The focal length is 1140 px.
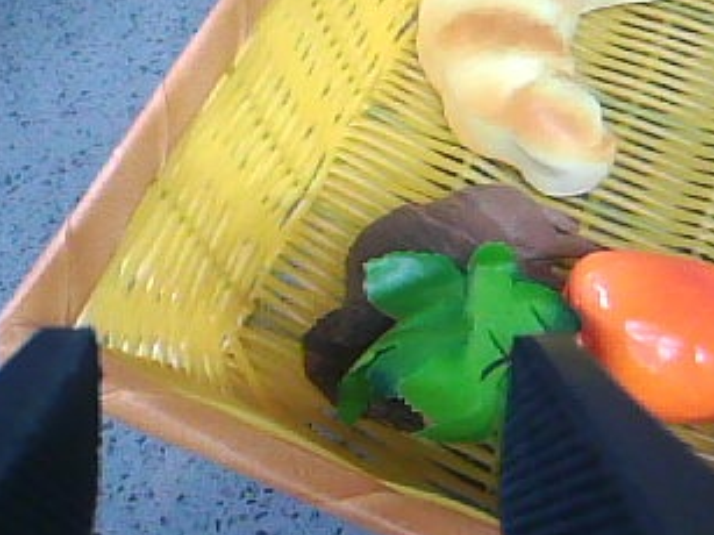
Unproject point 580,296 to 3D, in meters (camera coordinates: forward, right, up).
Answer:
(0.276, 0.053, -0.007)

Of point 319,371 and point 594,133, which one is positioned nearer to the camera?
point 319,371

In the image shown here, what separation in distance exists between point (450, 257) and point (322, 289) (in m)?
0.044

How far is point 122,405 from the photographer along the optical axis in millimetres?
233

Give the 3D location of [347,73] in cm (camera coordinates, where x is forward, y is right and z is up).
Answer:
(34.4, -0.3, 5.9)

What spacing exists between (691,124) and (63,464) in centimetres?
30.0

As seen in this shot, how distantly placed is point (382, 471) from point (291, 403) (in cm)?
2.9

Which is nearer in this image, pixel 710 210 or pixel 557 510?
pixel 557 510

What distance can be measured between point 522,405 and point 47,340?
0.045 meters

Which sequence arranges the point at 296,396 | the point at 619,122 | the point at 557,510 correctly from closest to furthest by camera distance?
the point at 557,510
the point at 296,396
the point at 619,122

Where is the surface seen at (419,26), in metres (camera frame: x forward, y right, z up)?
(0.354, 0.020, 0.075)

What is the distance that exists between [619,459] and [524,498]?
0.89 inches

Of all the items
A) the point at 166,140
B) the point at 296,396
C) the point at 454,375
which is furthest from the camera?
the point at 296,396

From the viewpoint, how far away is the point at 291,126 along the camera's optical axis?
32.1 cm

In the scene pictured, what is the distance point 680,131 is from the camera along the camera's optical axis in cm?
36.3

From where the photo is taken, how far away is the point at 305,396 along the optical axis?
295mm

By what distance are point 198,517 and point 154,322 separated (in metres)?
0.056

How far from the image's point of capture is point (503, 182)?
0.343 m

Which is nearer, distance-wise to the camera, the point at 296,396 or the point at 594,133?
the point at 296,396

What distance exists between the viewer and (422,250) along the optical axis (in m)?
0.292

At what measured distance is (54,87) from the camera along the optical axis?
0.368 meters

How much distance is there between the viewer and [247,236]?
1.012ft

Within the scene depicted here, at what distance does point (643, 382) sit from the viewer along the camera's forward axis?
27.1cm
